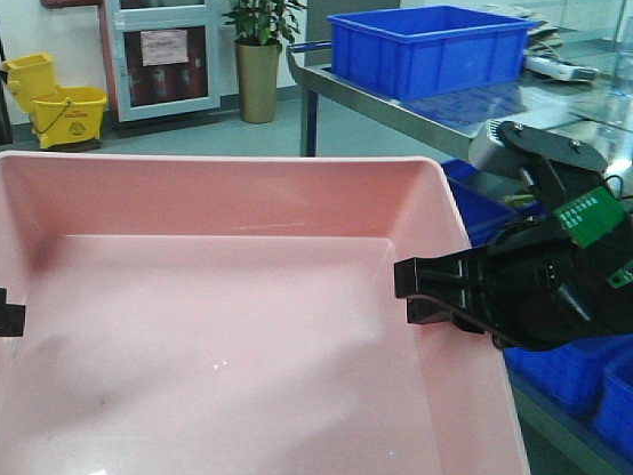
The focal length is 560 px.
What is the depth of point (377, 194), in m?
0.440
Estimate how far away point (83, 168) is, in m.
0.402
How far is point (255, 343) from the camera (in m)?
0.424
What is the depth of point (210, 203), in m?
0.442
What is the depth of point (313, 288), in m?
0.455
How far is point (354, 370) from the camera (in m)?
0.416
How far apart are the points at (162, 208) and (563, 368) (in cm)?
105.6
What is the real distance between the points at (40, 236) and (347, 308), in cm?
25.6
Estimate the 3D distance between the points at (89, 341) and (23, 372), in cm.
4.9
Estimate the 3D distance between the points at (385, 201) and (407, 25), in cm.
148.1
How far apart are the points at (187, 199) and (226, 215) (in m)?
0.038
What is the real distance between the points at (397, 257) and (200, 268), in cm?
16.5
